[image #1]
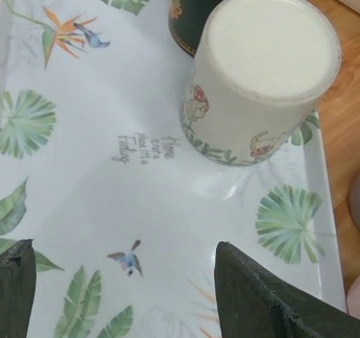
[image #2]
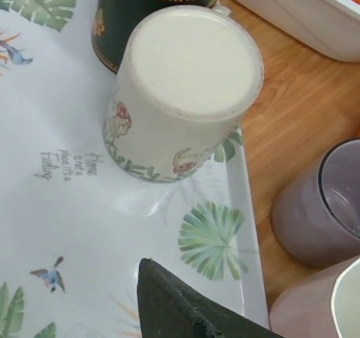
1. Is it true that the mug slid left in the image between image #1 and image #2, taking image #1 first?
Yes.
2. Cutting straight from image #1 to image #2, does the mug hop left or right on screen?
Left.
